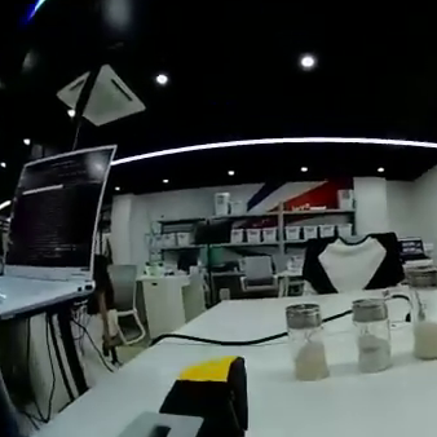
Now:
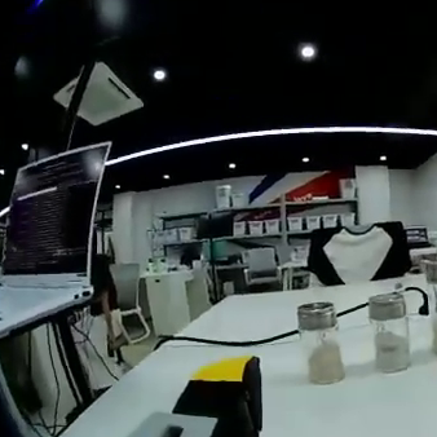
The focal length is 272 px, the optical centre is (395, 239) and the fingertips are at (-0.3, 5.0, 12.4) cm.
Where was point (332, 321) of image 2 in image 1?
[318, 321]
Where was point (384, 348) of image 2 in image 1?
[366, 349]
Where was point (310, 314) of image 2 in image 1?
[297, 314]
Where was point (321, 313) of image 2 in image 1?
[307, 313]
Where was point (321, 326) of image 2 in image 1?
[307, 325]
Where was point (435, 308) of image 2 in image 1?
[417, 314]
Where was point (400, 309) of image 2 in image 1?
[381, 312]
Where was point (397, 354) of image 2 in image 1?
[378, 355]
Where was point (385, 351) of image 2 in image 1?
[367, 351]
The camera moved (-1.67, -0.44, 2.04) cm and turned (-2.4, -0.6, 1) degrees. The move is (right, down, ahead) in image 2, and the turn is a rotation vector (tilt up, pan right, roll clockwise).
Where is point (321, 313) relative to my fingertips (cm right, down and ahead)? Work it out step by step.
In image 1: (307, 313)
Lens distortion: too large to triangulate
Depth by eye ≈ 27.7 cm
Right of the camera ≈ -7.9 cm
Down from the camera ≈ 7.9 cm
Offset = (right, down, depth) - fingertips = (-7.9, 7.9, 27.7) - (-0.3, 5.0, 12.4) = (-7.6, 2.9, 15.3) cm
If I closed now, would that point be between the fingertips? no
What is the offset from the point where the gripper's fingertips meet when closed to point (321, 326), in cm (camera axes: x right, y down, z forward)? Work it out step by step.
In image 1: (307, 325)
Lens distortion: too large to triangulate
Depth by eye ≈ 27.3 cm
Right of the camera ≈ -7.9 cm
Down from the camera ≈ 9.3 cm
Offset = (right, down, depth) - fingertips = (-7.9, 9.3, 27.3) - (-0.3, 5.0, 12.4) = (-7.6, 4.3, 14.9) cm
If I closed now, would that point be between the fingertips? no
